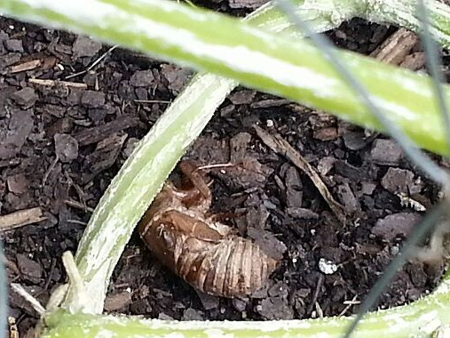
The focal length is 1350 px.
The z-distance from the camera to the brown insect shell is 22.8 cm.
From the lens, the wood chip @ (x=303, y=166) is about 23.9 cm away.
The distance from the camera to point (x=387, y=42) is 24.5 cm.
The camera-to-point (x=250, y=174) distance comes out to 23.8 cm.
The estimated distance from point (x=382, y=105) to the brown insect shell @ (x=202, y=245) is 8.3 cm.
